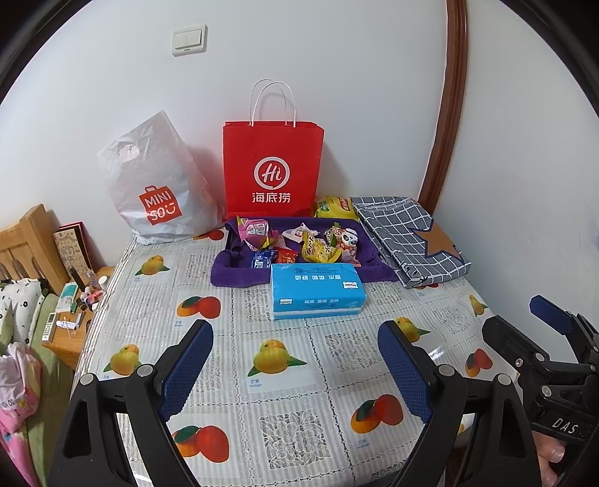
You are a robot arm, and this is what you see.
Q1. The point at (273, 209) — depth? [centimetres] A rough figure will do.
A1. 58 cm.

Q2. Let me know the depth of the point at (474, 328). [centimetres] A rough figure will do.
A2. 37 cm.

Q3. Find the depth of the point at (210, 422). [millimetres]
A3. 232 mm.

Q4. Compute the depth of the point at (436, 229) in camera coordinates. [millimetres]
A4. 607 mm.

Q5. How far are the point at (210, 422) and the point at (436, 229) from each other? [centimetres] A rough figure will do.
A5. 73 cm.

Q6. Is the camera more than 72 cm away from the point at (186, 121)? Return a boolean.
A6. False

